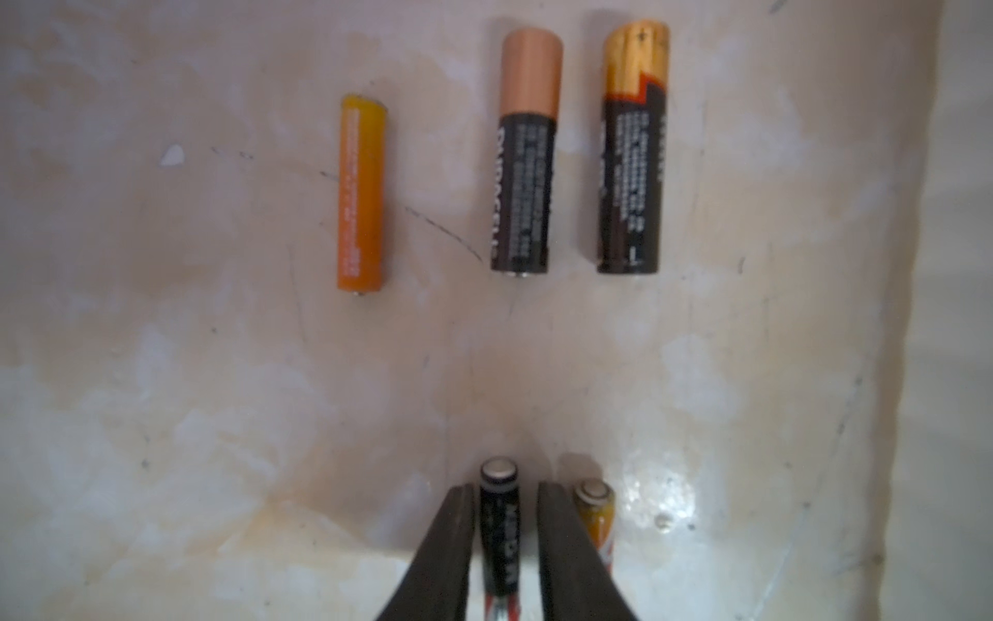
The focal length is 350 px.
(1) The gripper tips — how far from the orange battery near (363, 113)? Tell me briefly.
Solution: Looks like 9.9cm.
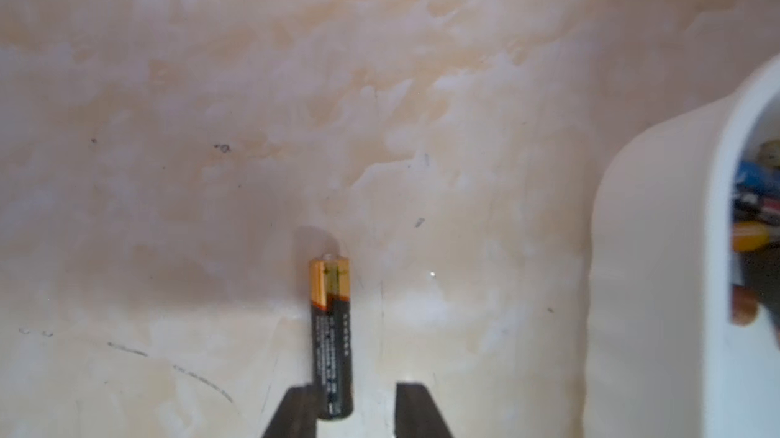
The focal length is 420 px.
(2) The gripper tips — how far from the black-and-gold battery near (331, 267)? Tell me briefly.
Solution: Looks like 5.1cm.
